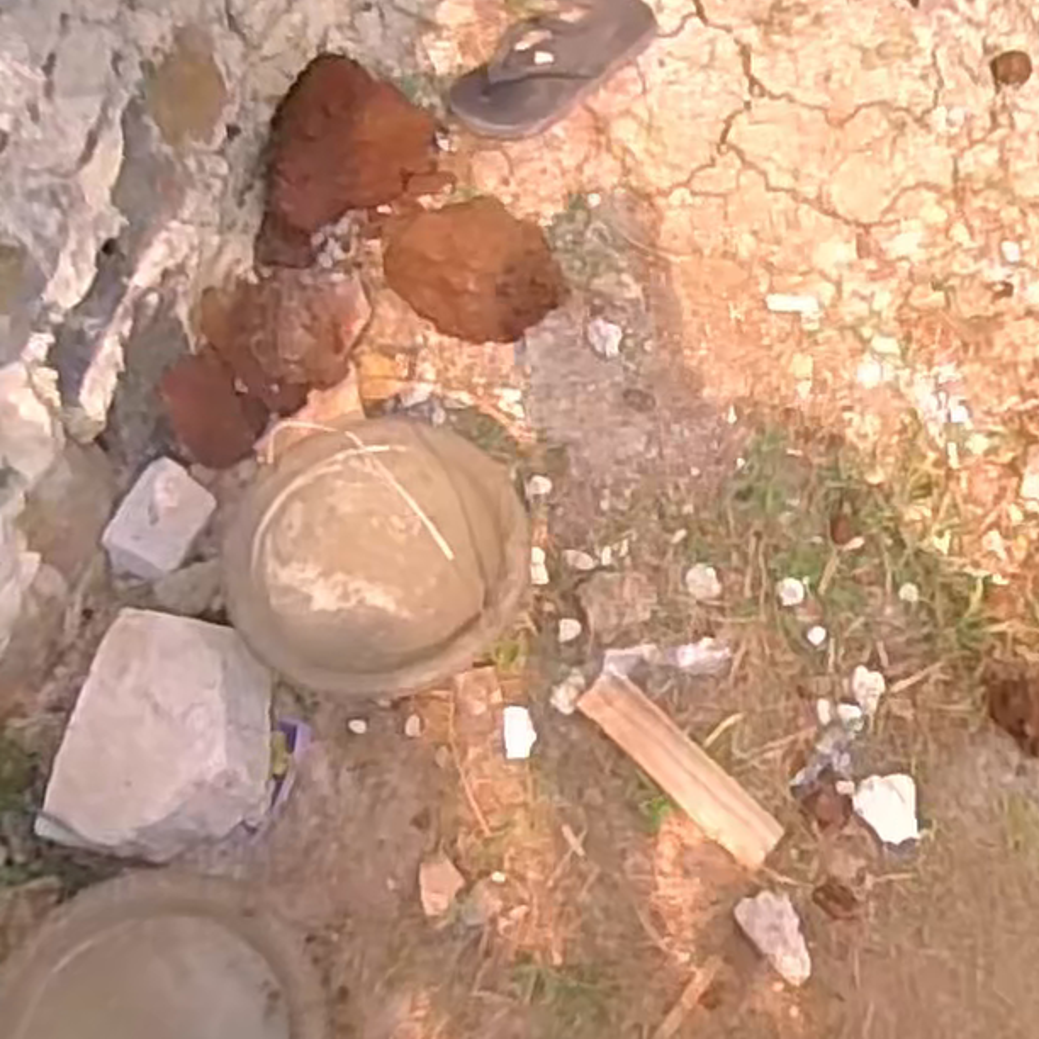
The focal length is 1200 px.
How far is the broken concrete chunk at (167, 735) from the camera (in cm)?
106.6
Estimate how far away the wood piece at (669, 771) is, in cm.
110.2
